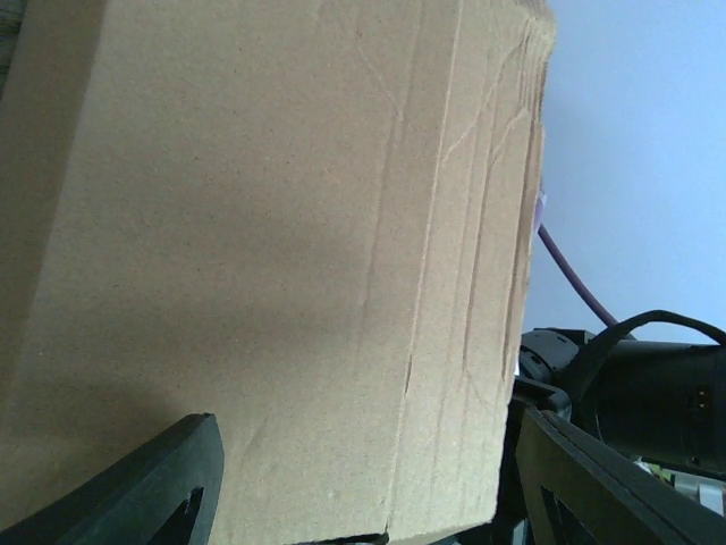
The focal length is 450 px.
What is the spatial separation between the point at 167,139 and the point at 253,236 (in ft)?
0.09

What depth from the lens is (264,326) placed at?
10.0cm

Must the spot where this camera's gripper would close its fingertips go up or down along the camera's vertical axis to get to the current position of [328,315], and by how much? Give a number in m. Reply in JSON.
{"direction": "up", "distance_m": 0.025}

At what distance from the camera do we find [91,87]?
0.09 meters

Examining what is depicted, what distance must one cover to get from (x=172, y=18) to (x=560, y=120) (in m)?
0.66

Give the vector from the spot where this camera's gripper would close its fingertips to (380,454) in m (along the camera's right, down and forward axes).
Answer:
(0.003, 0.017, 0.033)

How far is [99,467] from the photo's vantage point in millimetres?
83

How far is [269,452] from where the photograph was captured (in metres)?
0.10

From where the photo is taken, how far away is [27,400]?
78mm

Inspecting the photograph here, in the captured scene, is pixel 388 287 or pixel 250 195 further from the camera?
pixel 388 287

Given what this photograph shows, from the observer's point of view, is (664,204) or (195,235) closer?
(195,235)

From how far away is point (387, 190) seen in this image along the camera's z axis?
0.421ft

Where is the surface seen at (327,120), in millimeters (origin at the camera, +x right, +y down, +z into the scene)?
(-11, -41, 118)

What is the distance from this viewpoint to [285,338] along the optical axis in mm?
104

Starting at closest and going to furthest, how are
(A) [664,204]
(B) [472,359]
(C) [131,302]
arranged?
1. (C) [131,302]
2. (B) [472,359]
3. (A) [664,204]

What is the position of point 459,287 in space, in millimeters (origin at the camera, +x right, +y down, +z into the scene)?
(31, 4, 148)

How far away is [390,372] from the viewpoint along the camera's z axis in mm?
129

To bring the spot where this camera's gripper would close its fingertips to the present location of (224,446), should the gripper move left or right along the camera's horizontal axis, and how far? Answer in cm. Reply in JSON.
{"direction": "left", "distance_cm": 3.2}

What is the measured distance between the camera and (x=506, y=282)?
16.3cm

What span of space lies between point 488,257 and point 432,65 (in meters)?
0.07

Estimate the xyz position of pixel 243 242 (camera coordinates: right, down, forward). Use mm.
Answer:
(-28, -8, 100)

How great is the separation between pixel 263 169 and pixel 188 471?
0.218 ft

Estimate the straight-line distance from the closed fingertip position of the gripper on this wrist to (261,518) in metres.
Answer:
0.04

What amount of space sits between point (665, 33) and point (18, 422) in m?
0.74

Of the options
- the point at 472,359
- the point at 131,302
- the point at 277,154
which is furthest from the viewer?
the point at 472,359

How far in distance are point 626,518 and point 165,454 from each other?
0.07 meters
